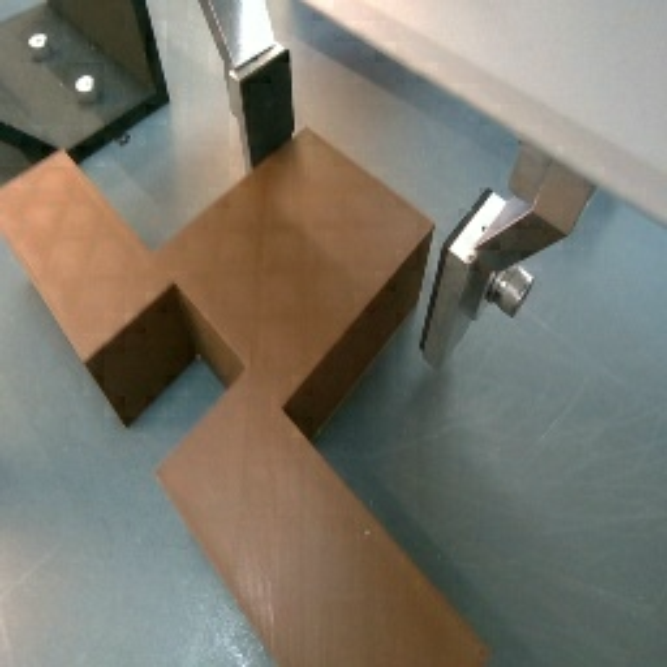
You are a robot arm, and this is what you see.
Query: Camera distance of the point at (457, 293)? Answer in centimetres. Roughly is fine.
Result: Maybe 12 centimetres.
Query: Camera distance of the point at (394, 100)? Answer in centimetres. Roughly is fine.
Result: Maybe 22 centimetres.
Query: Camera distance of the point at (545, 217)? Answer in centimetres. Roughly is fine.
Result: Maybe 9 centimetres.
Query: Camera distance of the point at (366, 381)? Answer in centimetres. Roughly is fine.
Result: Maybe 14 centimetres.
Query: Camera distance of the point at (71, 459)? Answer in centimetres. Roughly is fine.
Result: Maybe 13 centimetres.
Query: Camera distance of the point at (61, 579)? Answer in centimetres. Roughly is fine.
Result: Maybe 11 centimetres.
